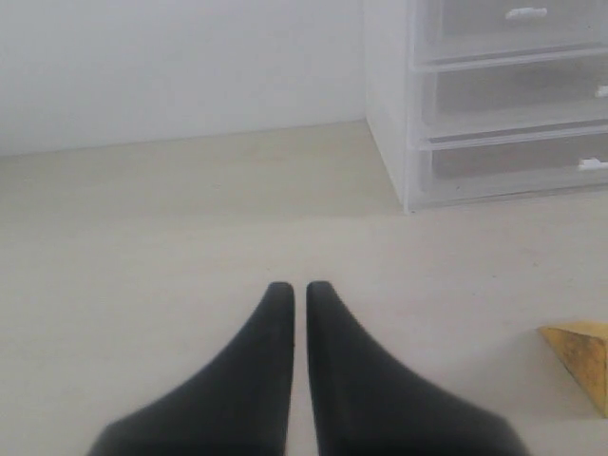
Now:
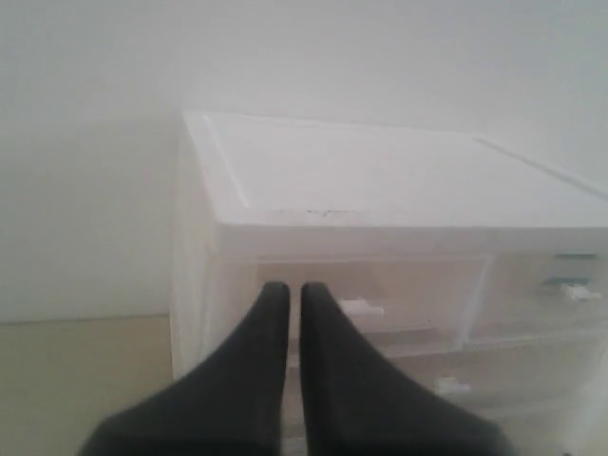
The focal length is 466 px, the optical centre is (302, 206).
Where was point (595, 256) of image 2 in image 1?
out of view
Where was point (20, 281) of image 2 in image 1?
[259, 85]
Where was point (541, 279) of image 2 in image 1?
out of view
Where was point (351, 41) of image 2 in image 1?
out of view
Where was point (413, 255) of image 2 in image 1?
out of view
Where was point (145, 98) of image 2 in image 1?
out of view
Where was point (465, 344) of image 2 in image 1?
out of view
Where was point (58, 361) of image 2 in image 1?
[290, 141]
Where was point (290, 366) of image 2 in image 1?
on the gripper
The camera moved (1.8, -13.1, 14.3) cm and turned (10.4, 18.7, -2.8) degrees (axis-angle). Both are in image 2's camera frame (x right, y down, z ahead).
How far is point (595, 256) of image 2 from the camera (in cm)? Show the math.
In image 1: out of view, so can't triangulate
Estimated depth ≈ 33.6 cm
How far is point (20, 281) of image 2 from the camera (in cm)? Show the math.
In image 1: (259, 85)
Lens distortion: small
With the camera's turn undone = (259, 85) rotated by (-10.4, -18.7, 2.8) degrees = (103, 160)
Disparity in y = 160 - 281 = -121 px
Pixels from centre = 160 - 206 = -46 px
Depth = (focal length * move down - pixels from centre * move ahead) / disparity = (466 * (-13.1) - (-46) * 14.3) / (-121) = (-6104.6 - (-657.8)) / (-121) = -5446.8 / (-121) = 45.0 cm
